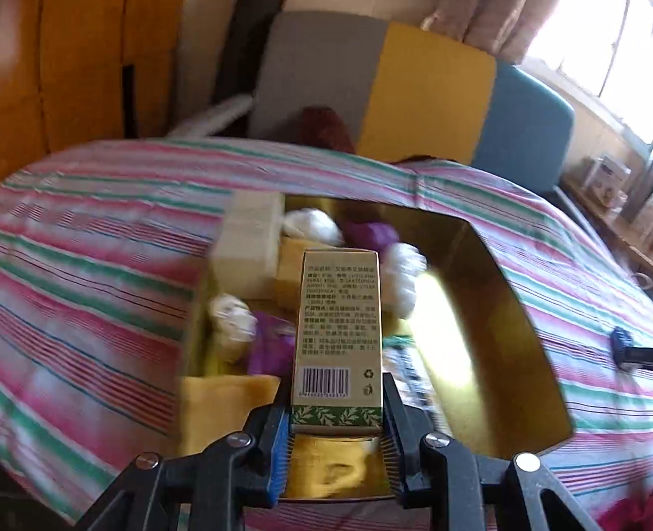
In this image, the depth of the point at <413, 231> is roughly 35.0 cm.
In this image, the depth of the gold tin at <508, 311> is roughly 25.9 cm.
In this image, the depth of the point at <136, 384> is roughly 18.8 cm.
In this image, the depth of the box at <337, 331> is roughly 10.7 cm.
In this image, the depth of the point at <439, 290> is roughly 31.5 cm.
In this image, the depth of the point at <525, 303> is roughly 33.6 cm.
